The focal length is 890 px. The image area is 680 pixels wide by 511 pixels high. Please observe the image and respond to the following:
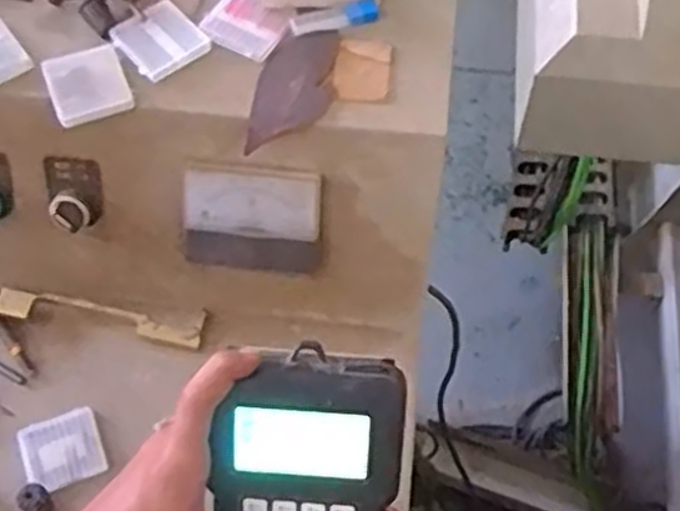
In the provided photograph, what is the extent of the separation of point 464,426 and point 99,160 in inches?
44.89

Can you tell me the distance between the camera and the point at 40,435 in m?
0.655

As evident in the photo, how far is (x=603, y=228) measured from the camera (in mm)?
1538

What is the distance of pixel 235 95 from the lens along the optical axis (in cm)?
63.5

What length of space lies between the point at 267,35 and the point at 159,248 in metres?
0.182

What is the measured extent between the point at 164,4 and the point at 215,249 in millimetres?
182

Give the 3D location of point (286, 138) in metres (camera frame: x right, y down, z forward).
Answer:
(-0.037, -0.081, 0.619)

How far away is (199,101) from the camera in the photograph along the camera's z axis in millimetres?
640

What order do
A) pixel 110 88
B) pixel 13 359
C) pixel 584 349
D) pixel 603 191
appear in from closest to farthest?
pixel 110 88 → pixel 13 359 → pixel 584 349 → pixel 603 191

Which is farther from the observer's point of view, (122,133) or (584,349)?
(584,349)

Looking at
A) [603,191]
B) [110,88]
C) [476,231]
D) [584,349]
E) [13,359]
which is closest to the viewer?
[110,88]

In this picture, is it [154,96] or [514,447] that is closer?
[154,96]

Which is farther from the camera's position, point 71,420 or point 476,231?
point 476,231

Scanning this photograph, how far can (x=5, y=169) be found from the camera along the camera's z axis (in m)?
0.673

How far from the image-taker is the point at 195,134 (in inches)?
25.51

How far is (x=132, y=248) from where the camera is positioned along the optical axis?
2.287 ft

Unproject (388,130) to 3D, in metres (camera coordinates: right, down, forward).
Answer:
(0.034, -0.087, 0.622)

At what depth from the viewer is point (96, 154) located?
654 mm

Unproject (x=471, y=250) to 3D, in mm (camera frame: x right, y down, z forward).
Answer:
(274, -10, 1847)

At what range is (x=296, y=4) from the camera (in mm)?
659

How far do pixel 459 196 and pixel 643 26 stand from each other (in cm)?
88.7

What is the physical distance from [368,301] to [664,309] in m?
0.993

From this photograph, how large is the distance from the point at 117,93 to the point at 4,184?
12.7 centimetres
